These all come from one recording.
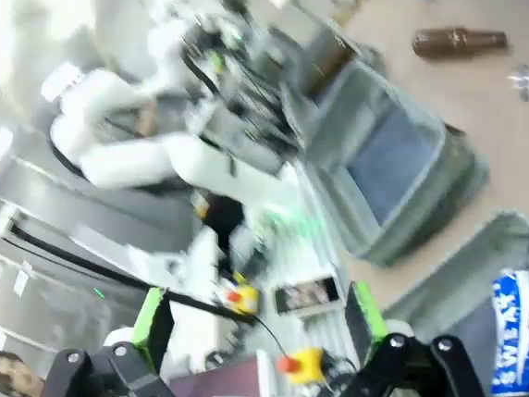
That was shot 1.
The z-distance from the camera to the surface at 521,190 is 33.1 centimetres.
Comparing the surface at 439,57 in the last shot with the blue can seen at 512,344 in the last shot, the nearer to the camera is the blue can seen at 512,344 in the last shot.
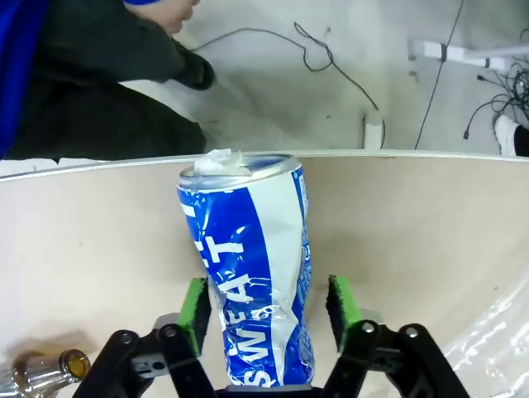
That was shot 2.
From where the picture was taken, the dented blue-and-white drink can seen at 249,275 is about 11.4 centimetres away.
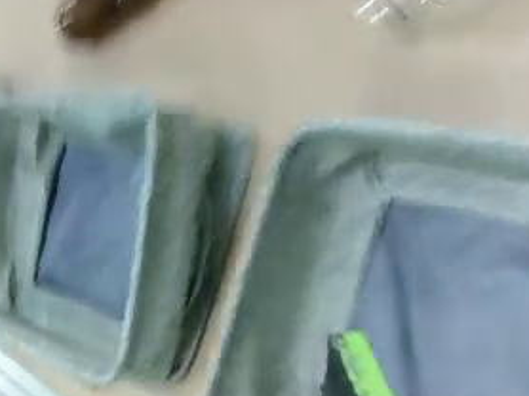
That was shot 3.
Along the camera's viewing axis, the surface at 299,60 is 56.2 centimetres out.
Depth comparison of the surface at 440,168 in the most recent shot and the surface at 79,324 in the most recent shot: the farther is the surface at 79,324 in the most recent shot.
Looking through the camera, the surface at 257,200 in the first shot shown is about 100.3 centimetres away.
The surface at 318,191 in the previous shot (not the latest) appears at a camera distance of 15.3 centimetres.
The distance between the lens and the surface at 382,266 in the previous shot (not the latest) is 16.6 centimetres.
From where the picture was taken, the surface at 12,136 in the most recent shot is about 70.0 centimetres away.
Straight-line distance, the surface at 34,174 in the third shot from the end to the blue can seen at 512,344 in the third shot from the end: 366.5 centimetres.
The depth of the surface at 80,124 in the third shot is 61.1 centimetres.
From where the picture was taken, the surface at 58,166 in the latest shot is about 72.4 centimetres away.
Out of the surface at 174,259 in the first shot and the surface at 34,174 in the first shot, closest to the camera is the surface at 174,259 in the first shot.
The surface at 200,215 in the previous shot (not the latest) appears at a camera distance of 10.8 centimetres.
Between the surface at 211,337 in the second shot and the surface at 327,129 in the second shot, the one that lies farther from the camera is the surface at 327,129 in the second shot.
